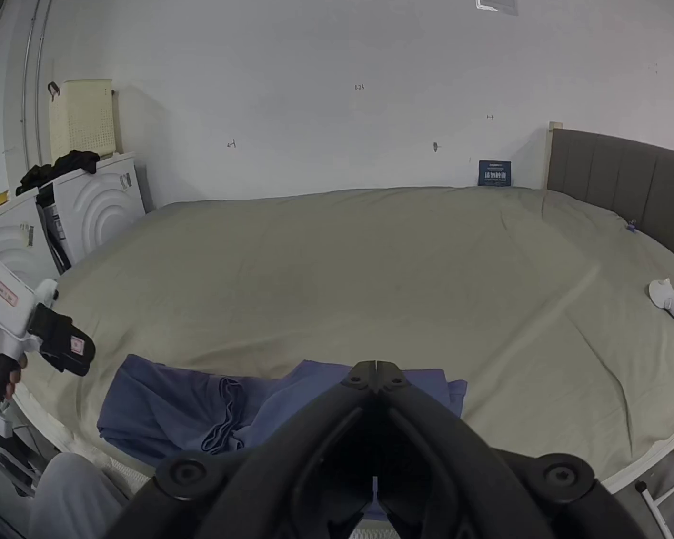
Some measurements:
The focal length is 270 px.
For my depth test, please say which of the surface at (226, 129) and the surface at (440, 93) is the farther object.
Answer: The surface at (226, 129) is further away.
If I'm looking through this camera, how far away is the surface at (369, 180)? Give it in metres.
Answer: About 1.200 metres.
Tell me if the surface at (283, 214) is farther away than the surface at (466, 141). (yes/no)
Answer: No.
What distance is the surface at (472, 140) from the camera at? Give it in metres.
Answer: Roughly 1.041 metres.
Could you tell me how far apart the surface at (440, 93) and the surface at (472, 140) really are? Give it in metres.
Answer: It's about 0.269 metres.
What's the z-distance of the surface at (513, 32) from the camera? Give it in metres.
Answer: Close to 0.729 metres.
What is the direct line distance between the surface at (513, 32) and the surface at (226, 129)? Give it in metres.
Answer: About 1.476 metres.
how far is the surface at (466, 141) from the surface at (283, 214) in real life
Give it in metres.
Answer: The distance is about 0.883 metres.
